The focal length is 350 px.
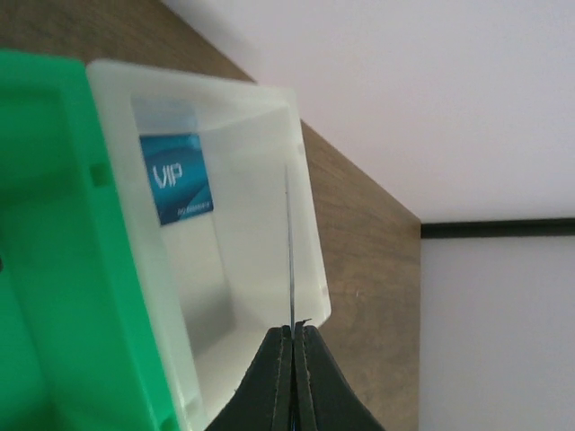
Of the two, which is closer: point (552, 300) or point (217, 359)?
point (217, 359)

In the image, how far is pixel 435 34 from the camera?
23.0 centimetres

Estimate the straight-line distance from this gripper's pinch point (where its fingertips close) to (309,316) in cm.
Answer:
13.0

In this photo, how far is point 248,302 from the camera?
24.6 cm

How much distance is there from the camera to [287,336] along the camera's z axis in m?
0.084

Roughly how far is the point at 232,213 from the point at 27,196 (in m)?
0.125

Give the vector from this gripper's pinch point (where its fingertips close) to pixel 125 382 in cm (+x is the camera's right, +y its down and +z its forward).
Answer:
(-5.9, 2.3, 2.7)

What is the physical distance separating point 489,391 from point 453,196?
372mm

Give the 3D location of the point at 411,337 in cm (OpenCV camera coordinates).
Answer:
(21.9, 21.5, 63.4)

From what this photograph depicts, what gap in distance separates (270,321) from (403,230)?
1.473 ft

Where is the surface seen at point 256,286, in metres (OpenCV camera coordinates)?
(-0.024, 0.046, 0.239)

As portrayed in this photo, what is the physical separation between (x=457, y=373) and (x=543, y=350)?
0.150m

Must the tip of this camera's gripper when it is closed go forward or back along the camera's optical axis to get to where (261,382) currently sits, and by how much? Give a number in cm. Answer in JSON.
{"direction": "back", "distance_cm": 3.3}

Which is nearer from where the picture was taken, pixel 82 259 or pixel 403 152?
pixel 82 259

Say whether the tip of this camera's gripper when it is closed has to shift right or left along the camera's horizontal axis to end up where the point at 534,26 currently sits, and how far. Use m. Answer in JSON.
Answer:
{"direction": "right", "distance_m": 0.150}

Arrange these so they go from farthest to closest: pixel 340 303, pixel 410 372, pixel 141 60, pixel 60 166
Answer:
pixel 410 372 → pixel 340 303 → pixel 141 60 → pixel 60 166

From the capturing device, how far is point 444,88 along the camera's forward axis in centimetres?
28.6

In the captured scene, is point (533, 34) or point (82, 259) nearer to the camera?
point (82, 259)

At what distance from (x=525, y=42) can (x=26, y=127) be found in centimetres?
27.9

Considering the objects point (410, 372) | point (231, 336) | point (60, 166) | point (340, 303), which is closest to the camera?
point (60, 166)

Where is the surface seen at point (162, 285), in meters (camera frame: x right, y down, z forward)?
(-0.045, 0.023, 0.122)

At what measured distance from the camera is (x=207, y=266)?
24.2 cm

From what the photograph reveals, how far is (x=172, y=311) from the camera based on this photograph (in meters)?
0.126

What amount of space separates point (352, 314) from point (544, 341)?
0.419 metres

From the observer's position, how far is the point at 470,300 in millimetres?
689

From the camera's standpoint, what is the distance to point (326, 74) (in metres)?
0.284

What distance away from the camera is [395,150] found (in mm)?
411
